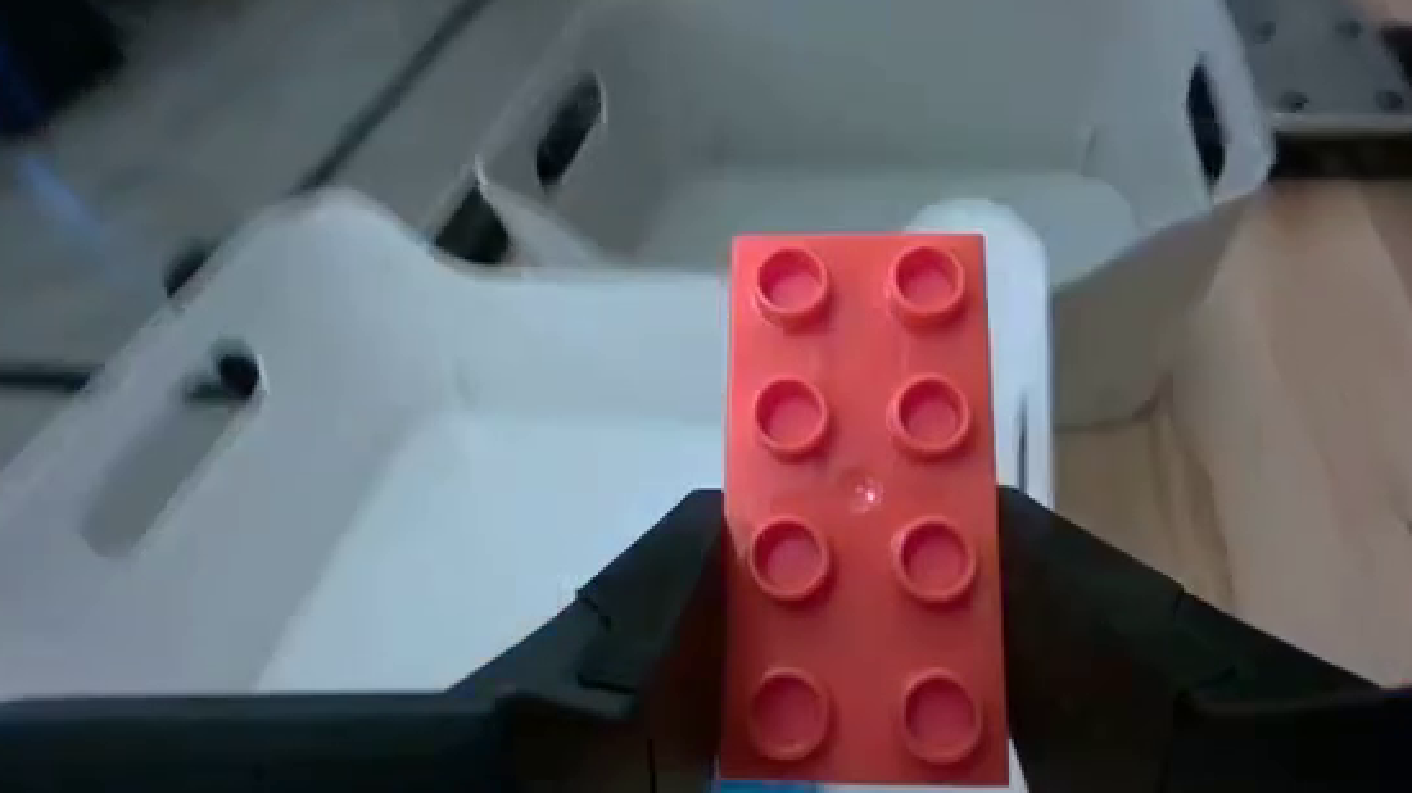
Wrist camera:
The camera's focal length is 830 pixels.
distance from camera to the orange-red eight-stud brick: 9.4 centimetres
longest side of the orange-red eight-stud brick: 6.2 centimetres
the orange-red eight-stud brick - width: 3.0 centimetres
